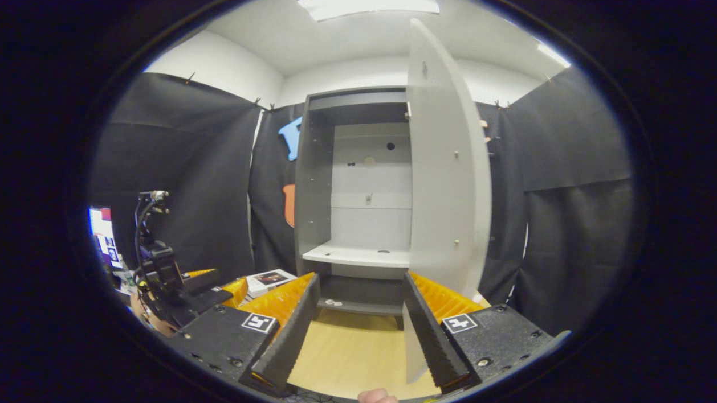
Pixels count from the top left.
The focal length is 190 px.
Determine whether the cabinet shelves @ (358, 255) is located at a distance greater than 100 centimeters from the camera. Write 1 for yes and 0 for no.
0
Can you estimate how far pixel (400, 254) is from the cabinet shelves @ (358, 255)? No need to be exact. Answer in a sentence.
The segment joining the cabinet shelves @ (358, 255) and pixel (400, 254) has a length of 14 centimeters.
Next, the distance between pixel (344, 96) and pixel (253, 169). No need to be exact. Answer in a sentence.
The segment joining pixel (344, 96) and pixel (253, 169) has a length of 90 centimeters.
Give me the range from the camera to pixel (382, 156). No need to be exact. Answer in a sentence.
Pixel (382, 156) has a depth from the camera of 79 centimeters.
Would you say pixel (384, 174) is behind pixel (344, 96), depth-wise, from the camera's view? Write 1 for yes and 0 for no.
1
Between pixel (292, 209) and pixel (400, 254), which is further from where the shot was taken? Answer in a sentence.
Comparing pixel (292, 209) and pixel (400, 254), the more distant object is pixel (292, 209).
